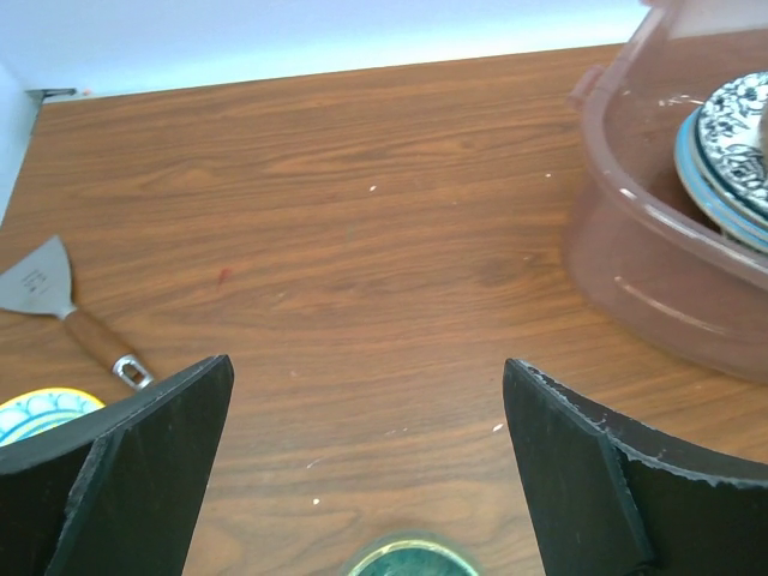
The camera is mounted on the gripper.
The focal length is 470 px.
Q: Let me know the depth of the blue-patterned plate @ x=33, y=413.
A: Roughly 0.339 m
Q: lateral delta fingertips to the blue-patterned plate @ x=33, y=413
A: Left 0.255 m
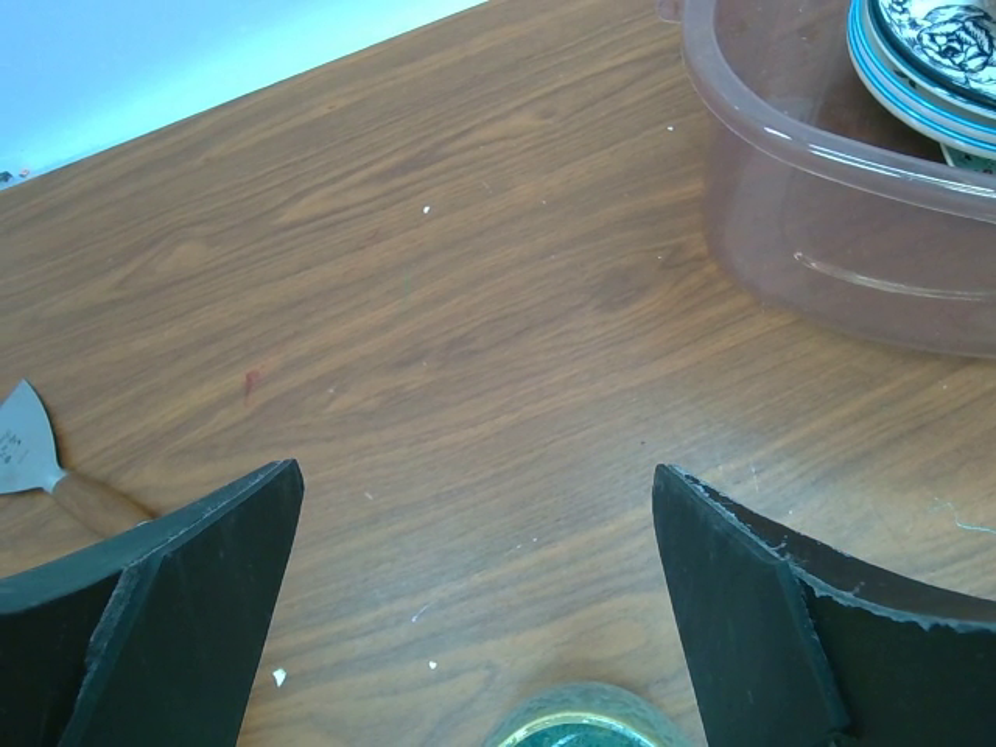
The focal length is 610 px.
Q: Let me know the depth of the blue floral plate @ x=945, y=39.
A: Roughly 0.354 m
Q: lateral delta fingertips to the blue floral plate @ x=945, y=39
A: Right 0.268 m
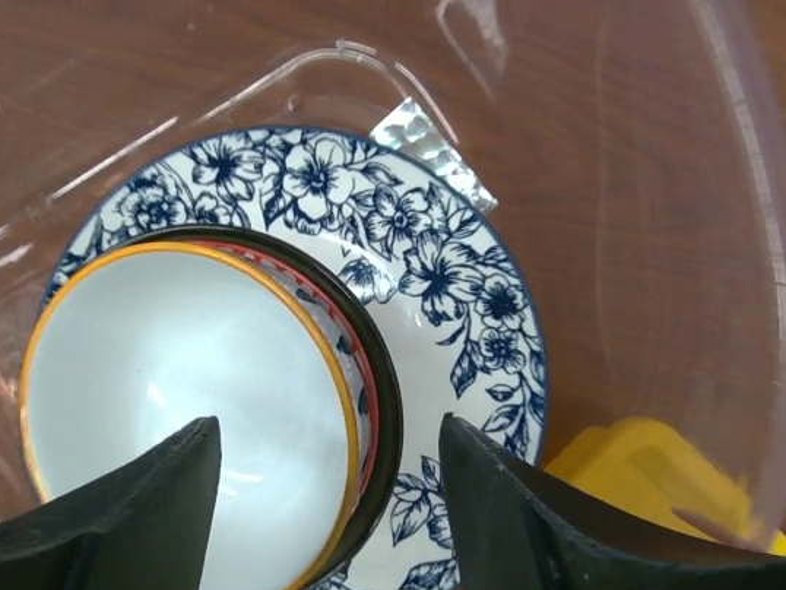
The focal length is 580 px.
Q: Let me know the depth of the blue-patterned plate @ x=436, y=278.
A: Roughly 0.241 m
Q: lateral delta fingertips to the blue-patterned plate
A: Right 0.044 m
